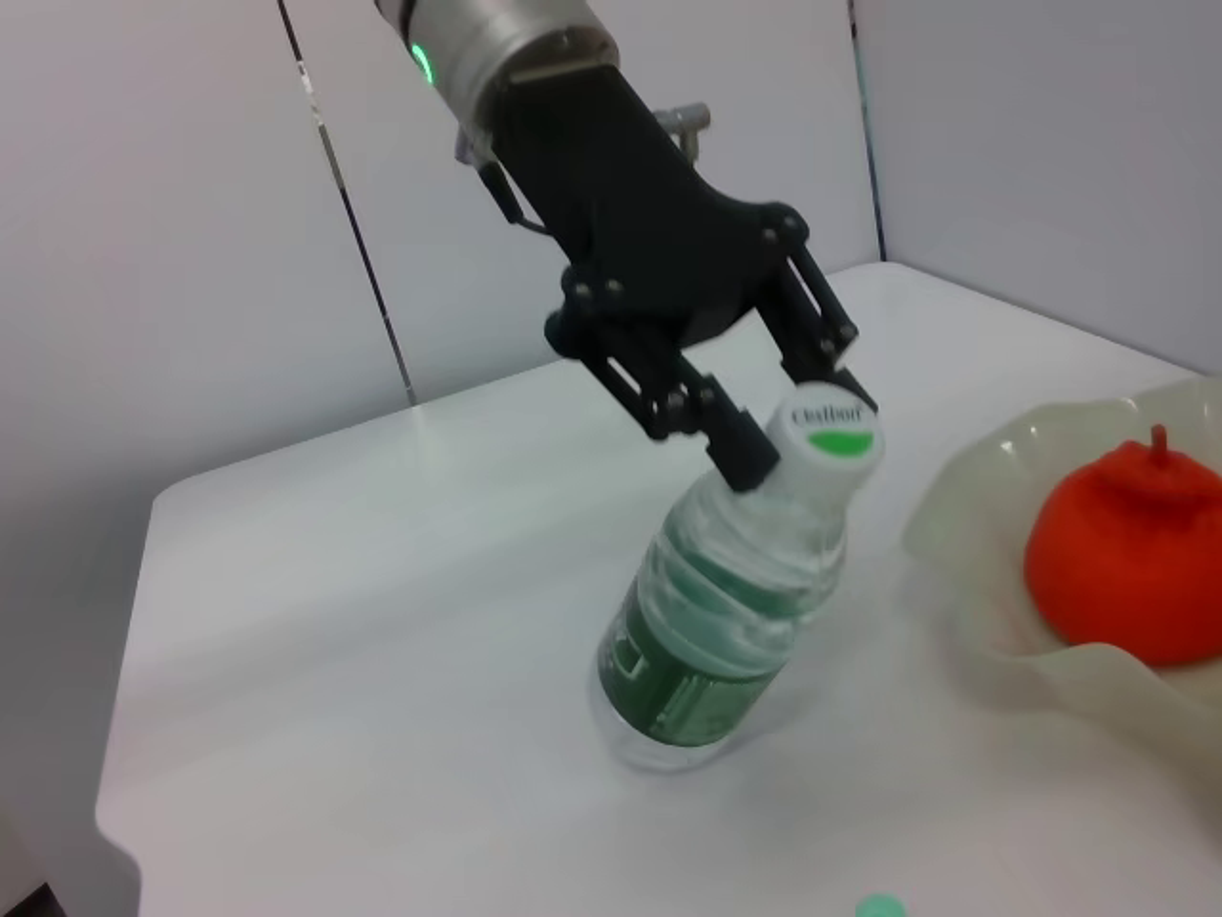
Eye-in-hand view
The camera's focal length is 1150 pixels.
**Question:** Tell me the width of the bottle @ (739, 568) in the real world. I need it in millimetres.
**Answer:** I'd put it at 56 millimetres.

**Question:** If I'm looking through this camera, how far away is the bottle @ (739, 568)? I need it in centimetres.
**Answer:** I'd say 36 centimetres.

